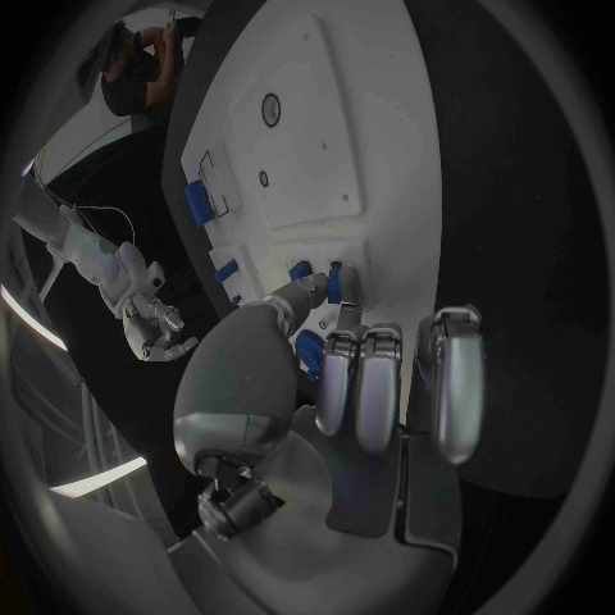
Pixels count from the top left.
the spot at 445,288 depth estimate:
0.101 m
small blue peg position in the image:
333,283
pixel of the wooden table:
Not in this picture
